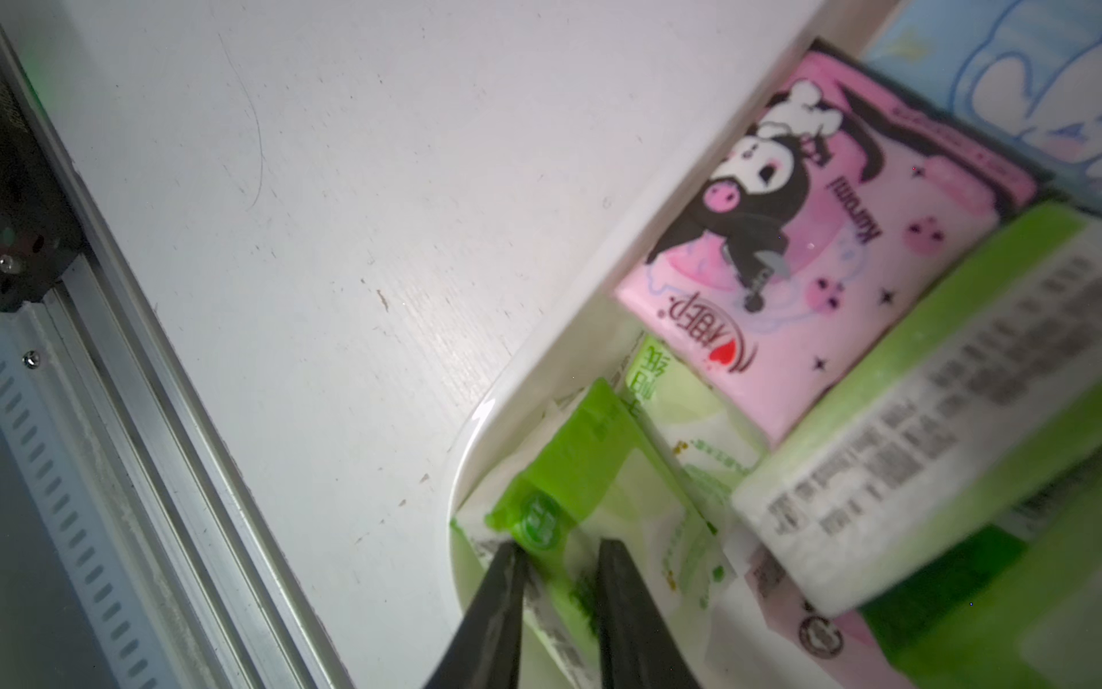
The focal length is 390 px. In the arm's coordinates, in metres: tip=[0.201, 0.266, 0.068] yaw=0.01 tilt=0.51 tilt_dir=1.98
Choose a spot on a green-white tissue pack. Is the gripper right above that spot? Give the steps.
Green-white tissue pack: at (596, 477)
Spot straight below the gripper: (554, 562)
Offset right in the image ≈ 0.009 m
Offset up in the image ≈ 0.019 m
Image right, in the arm's axes = (cos(yaw), sin(yaw)) = (cos(0.01), sin(0.01)) = (1.000, 0.010)
Image up, in the arm's axes = (-sin(yaw), cos(yaw)) = (-0.010, 1.000)
Move = offset right × image right + offset up × image up = 0.009 × (1.000, 0.010) + 0.019 × (-0.010, 1.000) = (0.009, 0.019) m
Target = tip + move = (0.201, 0.266) + (0.009, 0.019) = (0.210, 0.285) m
Distance to move = √(0.009² + 0.019²) = 0.021 m
Lined up (within 0.02 m)? 0.021 ≥ 0.02, so no
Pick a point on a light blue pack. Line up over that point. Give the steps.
Light blue pack: at (984, 77)
Spot straight below the gripper: (554, 562)
Offset right in the image ≈ 0.088 m
Offset up in the image ≈ 0.101 m
Image right, in the arm's axes = (cos(yaw), sin(yaw)) = (cos(0.01), sin(0.01)) = (1.000, 0.010)
Image up, in the arm's axes = (-sin(yaw), cos(yaw)) = (-0.010, 1.000)
Move = offset right × image right + offset up × image up = 0.088 × (1.000, 0.010) + 0.101 × (-0.010, 1.000) = (0.087, 0.102) m
Target = tip + move = (0.201, 0.266) + (0.087, 0.102) = (0.288, 0.368) m
Distance to move = √(0.087² + 0.102²) = 0.134 m
Lined up to begin with (within 0.02 m)? 0.134 ≥ 0.02, so no
